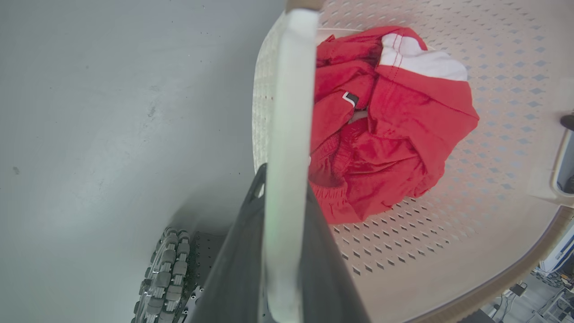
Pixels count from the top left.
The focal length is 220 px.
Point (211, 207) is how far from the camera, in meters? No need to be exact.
0.47 m.
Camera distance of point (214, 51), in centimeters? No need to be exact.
39 cm.
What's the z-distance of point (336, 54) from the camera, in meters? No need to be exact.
0.24 m.
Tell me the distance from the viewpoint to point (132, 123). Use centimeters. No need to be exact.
38 cm.
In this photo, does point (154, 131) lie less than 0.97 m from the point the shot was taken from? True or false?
True.
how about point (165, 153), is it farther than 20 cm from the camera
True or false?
True.
